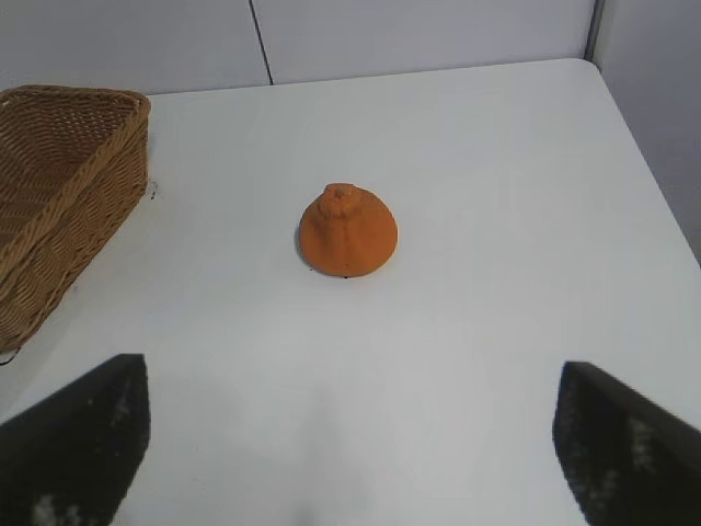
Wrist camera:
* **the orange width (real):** 9.4 cm.
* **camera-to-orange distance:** 49.9 cm.
